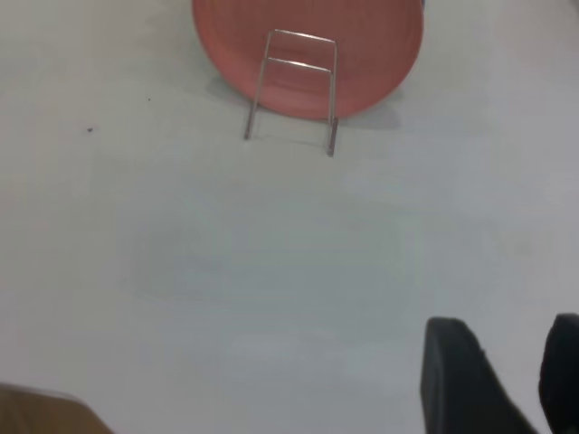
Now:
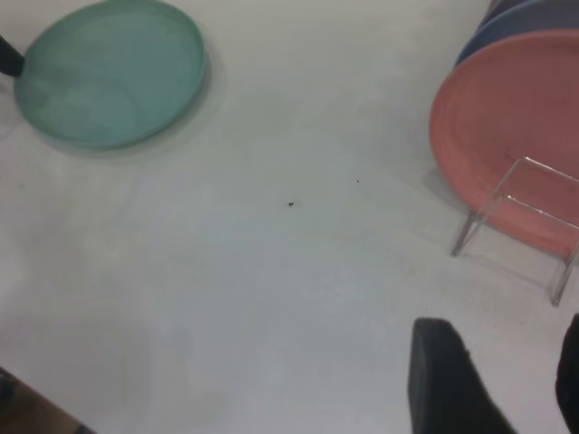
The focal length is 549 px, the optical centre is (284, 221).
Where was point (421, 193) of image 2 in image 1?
[207, 99]
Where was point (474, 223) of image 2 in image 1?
[256, 113]
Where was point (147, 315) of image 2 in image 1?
out of view
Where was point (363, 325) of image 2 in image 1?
[184, 209]
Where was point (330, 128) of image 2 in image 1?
[111, 62]
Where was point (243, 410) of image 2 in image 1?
[92, 307]
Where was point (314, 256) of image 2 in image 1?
[125, 167]
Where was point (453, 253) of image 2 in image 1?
[245, 136]
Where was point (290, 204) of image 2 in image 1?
[89, 130]
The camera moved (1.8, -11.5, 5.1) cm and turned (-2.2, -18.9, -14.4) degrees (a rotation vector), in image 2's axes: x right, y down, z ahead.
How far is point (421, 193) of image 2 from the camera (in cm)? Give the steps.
Same point in image 1: (207, 99)
Lens distortion: small
With the camera's turn undone = (207, 99) rotated by (2.2, 18.9, 14.4) degrees = (425, 82)
Parallax in y = 82 − 193 = -111 px
Pixels from centre = 82 − 221 = -139 px
Depth = (focal length × move down − pixels from centre × move ahead) ÷ parallax = (549 × (-11.5) − (-139) × 5.1) ÷ (-111) = (-6313.5 − (-708.9)) ÷ (-111) = -5604.6 ÷ (-111) = 50.5 cm
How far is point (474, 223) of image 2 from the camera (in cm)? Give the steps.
Same point in image 1: (256, 113)
Lens distortion: small
With the camera's turn undone = (256, 113) rotated by (2.2, 18.9, 14.4) degrees = (473, 105)
Parallax in y = 105 − 223 = -118 px
Pixels from centre = 105 − 221 = -116 px
Depth = (focal length × move down − pixels from centre × move ahead) ÷ parallax = (549 × (-11.5) − (-116) × 5.1) ÷ (-118) = (-6313.5 − (-591.6)) ÷ (-118) = -5721.9 ÷ (-118) = 48.5 cm
